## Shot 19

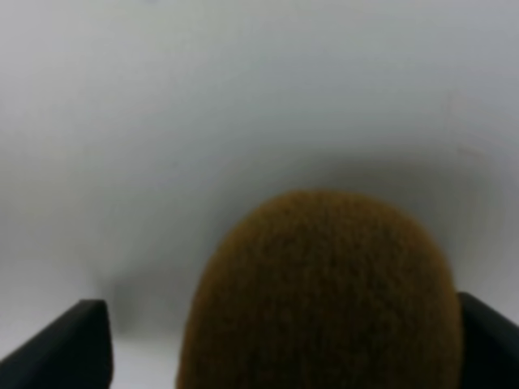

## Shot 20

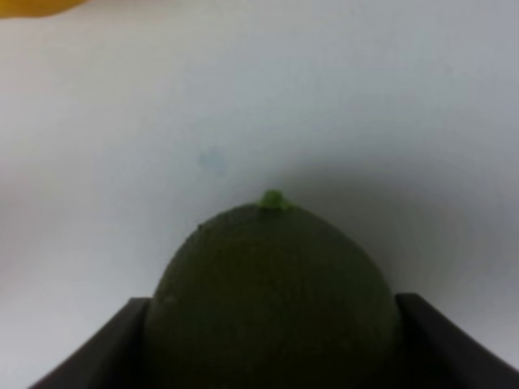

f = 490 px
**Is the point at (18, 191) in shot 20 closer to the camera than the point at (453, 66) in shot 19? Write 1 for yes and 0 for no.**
0

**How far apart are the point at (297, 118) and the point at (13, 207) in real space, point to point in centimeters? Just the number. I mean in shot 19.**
7.5

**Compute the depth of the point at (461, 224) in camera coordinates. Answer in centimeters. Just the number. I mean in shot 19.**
13.0

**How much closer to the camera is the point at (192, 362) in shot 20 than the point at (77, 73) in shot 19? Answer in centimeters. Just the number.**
2.8

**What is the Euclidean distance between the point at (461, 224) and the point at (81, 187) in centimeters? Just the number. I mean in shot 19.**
9.9

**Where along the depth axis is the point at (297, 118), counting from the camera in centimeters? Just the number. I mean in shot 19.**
11.8

